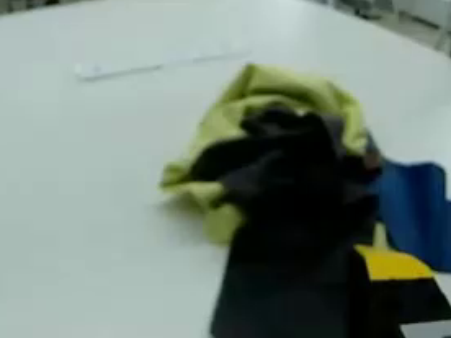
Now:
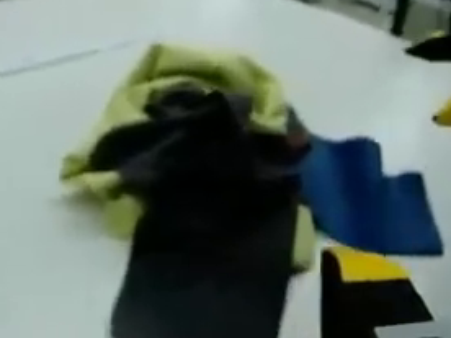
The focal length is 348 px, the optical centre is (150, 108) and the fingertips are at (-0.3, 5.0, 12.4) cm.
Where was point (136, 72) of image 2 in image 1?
[230, 90]
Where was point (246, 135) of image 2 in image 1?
[340, 157]
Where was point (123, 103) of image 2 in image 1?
[220, 118]
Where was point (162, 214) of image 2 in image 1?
[258, 225]
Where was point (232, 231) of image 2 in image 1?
[319, 243]
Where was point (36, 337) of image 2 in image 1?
[136, 334]
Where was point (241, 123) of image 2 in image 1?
[336, 146]
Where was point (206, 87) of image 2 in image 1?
[297, 107]
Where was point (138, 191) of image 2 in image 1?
[238, 203]
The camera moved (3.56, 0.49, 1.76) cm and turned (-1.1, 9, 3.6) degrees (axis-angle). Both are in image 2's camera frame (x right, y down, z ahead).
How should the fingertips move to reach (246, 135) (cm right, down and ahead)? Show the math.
In image 1: (340, 157)
Lens distortion: too large to triangulate
Depth ≈ 21.8 cm
Right of the camera ≈ 6.2 cm
Down from the camera ≈ 1.7 cm
From the fingertips = (right, down, depth) - fingertips = (6.2, 1.7, 21.8) - (-0.3, 5.0, 12.4) = (6.5, -3.3, 9.4) cm
If I closed now, would that point be between the fingertips? no
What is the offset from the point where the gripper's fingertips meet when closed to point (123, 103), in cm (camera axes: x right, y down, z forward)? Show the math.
In image 1: (220, 118)
Lens distortion: small
Without the rotation = (220, 118) rotated by (1.1, -9, -3.6) degrees = (165, 109)
Shift in x = 165 - 123 = 42 px
Pixels from centre = 165 - 150 = 15 px
Depth = (focal length · move right - pixels from centre · move ahead) / shift = (348 · 3.56 - 15 · 1.76) / 42 = (1238.88 - 26.4) / 42 = 1212.48 / 42 = 28.9 cm
Right of the camera = (x - centre x) · depth / focal length = (123 - 150) · 28.9 / 348 = -2.2 cm
Down from the camera = (y - centre y) · depth / focal length = (103 - 108) · 28.9 / 348 = -0.4 cm
From the fingertips = (right, down, depth) - fingertips = (-2.2, -0.4, 28.9) - (-0.3, 5.0, 12.4) = (-1.9, -5.4, 16.5) cm
If I closed now, would that point be between the fingertips? no
